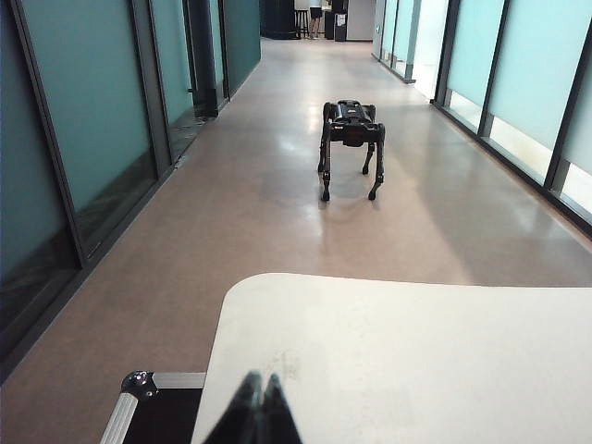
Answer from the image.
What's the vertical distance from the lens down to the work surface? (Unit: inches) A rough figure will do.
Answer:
It's 10 inches up.
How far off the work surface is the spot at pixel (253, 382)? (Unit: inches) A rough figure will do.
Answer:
Its height is 0 inches.
